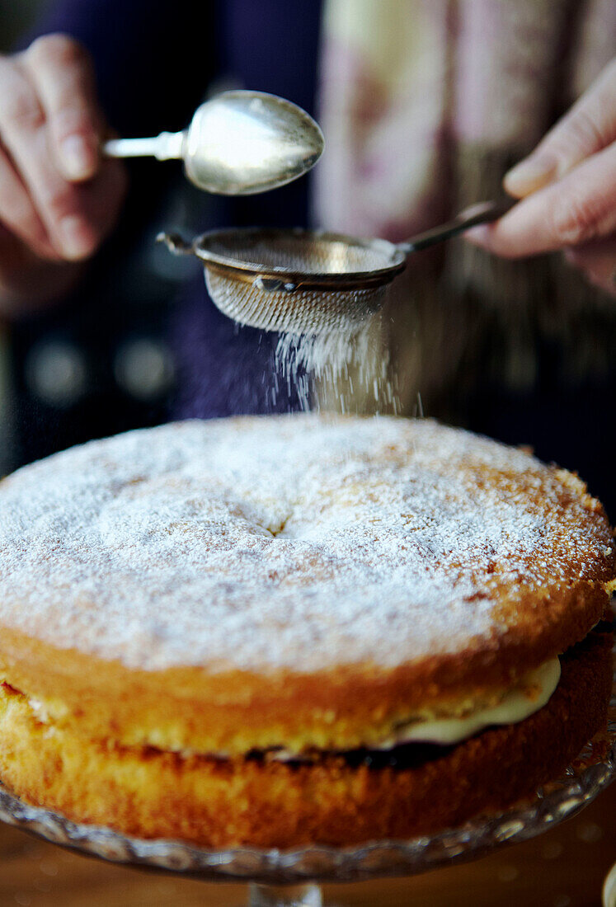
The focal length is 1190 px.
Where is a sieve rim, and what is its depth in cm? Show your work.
Location: (289, 272)
Edges: (191, 251), (406, 265)
Size in the image = √((406 − 191)² + (265 − 251)²) = 215 px
Real size ≈ 7.3 cm
Distance from the camera = focal length × real size ÷ size in the image = 1190 × 7.3 ÷ 215 = 40.4 cm
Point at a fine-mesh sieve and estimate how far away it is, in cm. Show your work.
Location: (308, 272)
Edges: (207, 283), (509, 207)
Size in the image = √((509 − 207)² + (283 − 207)²) = 311 px
Real size ≈ 11.0 cm
Distance from the camera = focal length × real size ÷ size in the image = 1190 × 11.0 ÷ 311 = 42.1 cm
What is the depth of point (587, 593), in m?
0.347
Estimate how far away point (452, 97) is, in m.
0.532
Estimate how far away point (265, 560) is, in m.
0.348
